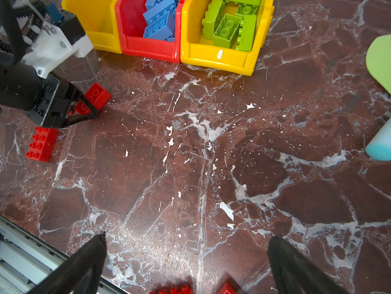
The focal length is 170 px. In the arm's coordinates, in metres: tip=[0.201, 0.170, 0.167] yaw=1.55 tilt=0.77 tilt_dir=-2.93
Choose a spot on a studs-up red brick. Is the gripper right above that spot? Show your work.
Studs-up red brick: at (42, 143)
Going straight down, the gripper lands at: (206, 215)
Gap right in the picture ≈ -0.305 m
Gap up in the picture ≈ 0.121 m
Picture right, in the arm's axes = (cos(yaw), sin(yaw)) = (cos(1.55), sin(1.55)) = (0.021, 1.000)
Picture up, in the arm's axes = (-sin(yaw), cos(yaw)) = (-1.000, 0.021)
Move = gap right × picture right + gap up × picture up = -0.305 × (0.021, 1.000) + 0.121 × (-1.000, 0.021) = (-0.127, -0.302) m
Target = tip + move = (0.201, 0.170) + (-0.127, -0.302) = (0.074, -0.132) m
Distance to move = √((-0.127)² + (-0.302)²) = 0.328 m
Lined up (within 0.02 m)? 0.328 ≥ 0.02, so no
